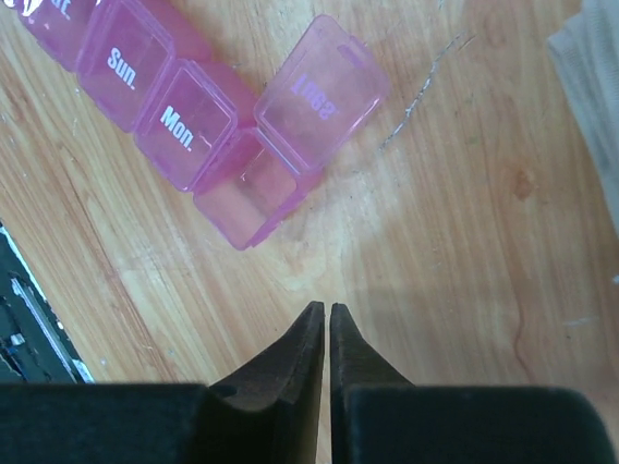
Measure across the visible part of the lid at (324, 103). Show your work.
Actual size ≈ 2.8 cm
Endpoints: (281, 66), (355, 130)
Size in pixels = √((355 - 281)² + (130 - 66)²) = 98 px
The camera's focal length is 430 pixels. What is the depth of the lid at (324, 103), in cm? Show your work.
Depth = focal length × actual size / size in pixels = 430 × 2.8 / 98 = 12.3 cm
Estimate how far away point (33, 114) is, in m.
0.19
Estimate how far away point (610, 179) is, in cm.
11.4
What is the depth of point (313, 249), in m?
0.17
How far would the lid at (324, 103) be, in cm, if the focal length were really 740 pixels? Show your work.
Depth = focal length × actual size / size in pixels = 740 × 2.8 / 98 = 21.1 cm
